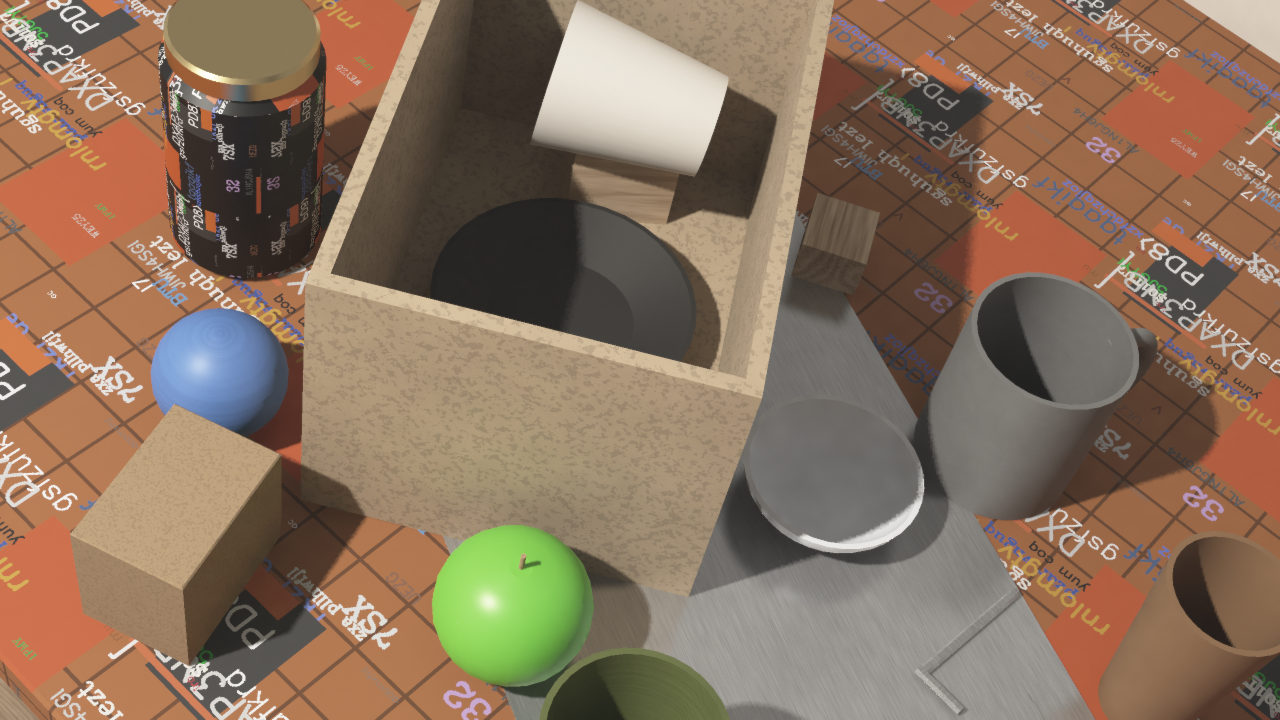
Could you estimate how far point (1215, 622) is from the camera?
2.820ft

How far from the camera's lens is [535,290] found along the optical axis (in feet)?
3.193

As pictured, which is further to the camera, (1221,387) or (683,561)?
(1221,387)

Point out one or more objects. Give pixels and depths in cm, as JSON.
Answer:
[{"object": "cup", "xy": [1177, 651], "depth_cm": 80.6}, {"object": "ball", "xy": [221, 369], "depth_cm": 84.6}]

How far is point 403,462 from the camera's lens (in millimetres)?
838

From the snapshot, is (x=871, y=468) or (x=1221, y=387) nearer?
(x=871, y=468)

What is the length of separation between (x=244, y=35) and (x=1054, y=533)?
0.493 metres

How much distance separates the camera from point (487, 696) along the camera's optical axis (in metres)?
0.833

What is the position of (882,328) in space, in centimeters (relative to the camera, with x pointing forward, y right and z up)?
(101.4, 13.9, 1.8)

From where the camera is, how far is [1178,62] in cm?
120.4

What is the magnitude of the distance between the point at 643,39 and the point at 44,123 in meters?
0.348

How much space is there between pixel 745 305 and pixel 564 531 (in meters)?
0.143

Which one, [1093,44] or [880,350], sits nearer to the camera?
[880,350]

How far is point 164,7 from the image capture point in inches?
42.36

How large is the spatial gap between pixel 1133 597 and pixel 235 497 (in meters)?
0.467

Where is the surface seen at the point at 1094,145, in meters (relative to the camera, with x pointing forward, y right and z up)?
(1.139, 0.294, 0.139)

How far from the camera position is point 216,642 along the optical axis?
2.714 feet

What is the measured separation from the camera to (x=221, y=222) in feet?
3.012
